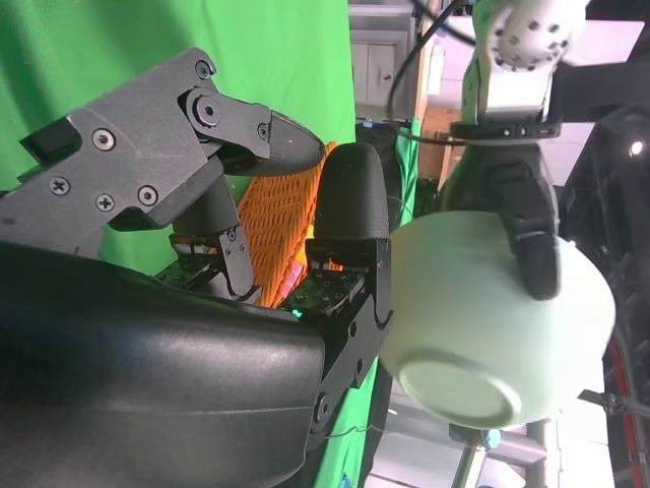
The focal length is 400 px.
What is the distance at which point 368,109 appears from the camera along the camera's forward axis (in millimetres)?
2223

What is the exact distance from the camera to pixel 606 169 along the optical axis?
429.8 centimetres

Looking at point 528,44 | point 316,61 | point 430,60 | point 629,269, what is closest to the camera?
point 528,44

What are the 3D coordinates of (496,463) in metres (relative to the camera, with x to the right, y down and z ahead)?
(0.614, 0.812, 1.441)

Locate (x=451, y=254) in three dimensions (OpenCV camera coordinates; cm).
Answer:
(8.9, 0.8, 28.8)

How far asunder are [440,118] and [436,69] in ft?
0.960

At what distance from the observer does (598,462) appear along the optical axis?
1.517 m

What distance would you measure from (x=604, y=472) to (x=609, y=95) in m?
1.778

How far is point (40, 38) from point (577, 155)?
284.9 cm

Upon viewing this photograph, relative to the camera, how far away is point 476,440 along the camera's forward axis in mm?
1254

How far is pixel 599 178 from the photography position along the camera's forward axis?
4427 mm

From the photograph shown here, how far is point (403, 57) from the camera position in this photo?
1999 mm

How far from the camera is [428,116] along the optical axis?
230.1 centimetres

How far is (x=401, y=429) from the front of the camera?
4.935 ft

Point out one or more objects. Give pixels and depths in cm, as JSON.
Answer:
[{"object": "bowl", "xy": [488, 325], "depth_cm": 26.6}]

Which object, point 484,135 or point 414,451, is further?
point 414,451

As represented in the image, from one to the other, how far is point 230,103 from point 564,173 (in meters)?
2.939

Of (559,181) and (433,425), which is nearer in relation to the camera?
(433,425)
